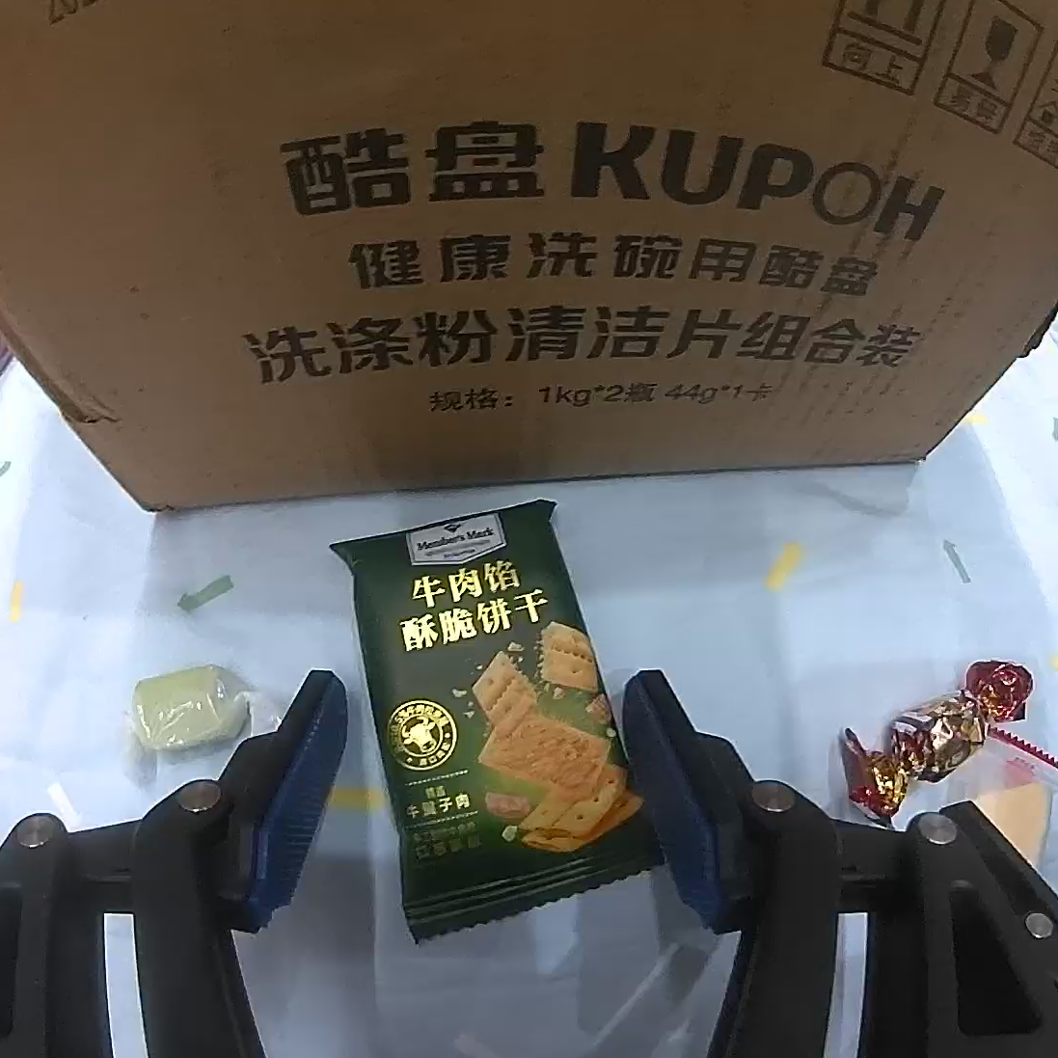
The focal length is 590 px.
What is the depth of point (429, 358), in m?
0.102
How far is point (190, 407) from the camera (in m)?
0.106
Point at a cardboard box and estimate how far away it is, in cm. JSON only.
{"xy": [321, 182], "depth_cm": 6.8}
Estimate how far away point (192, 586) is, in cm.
13.7
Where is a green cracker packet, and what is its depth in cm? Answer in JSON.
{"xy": [514, 800], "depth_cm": 10.5}
